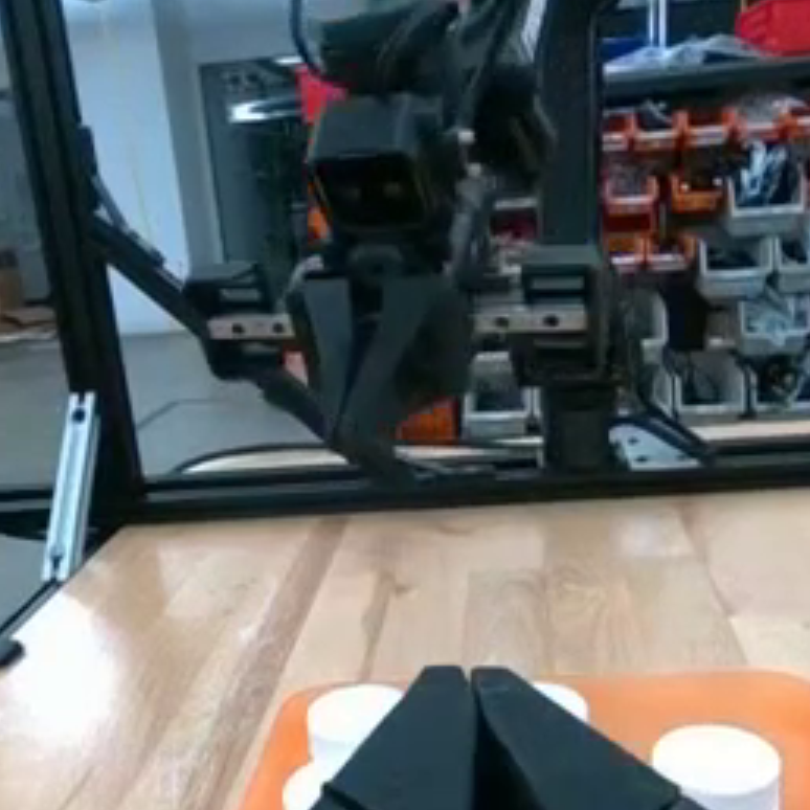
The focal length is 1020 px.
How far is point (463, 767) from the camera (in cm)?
7.8
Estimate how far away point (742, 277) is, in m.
2.262
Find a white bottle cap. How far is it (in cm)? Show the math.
Pixel: (717, 761)
Edge pixels: (669, 735), (779, 801)
Apparent size = sqrt((779 - 669)^2 + (801 - 735)^2) = 128 px
Real size ≈ 3.8 cm
Depth = focal length * real size / apparent size = 1020 * 3.8 / 128 = 30.3 cm
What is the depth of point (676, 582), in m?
0.590
